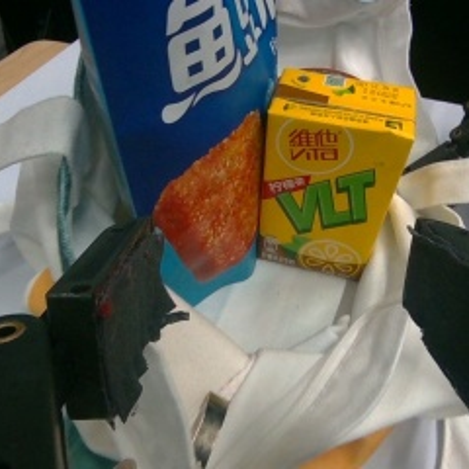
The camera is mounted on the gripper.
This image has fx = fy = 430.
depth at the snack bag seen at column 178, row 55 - 13.5 cm
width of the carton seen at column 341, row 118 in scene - 6.1 cm
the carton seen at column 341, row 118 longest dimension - 10.8 cm
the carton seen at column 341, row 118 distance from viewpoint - 18.1 cm
